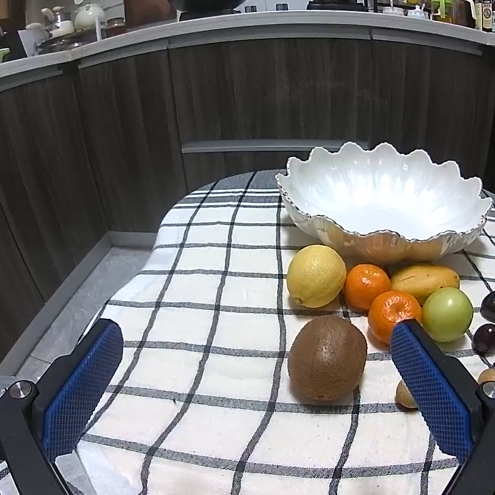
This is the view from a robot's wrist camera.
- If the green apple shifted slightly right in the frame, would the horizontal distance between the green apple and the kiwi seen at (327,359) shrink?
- No.
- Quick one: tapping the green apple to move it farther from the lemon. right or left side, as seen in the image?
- Left.
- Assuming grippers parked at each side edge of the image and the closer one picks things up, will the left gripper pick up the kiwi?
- No.
